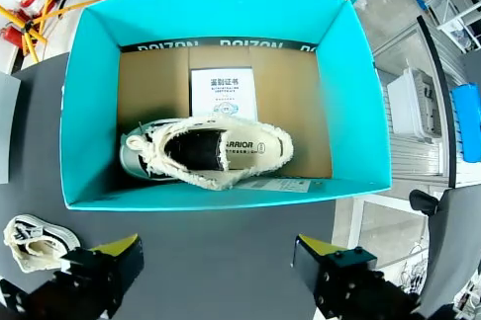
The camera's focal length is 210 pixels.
Relative to the camera, the shoebox near x=134, y=60 sits at a depth of 34.0cm.
Looking through the camera, the white paper card near x=222, y=90 is about 34.6cm away.
The shoe near x=213, y=151 is roughly 8.7cm across.
The distance from the camera to the shoe near x=213, y=151 comes out to 26.4cm.
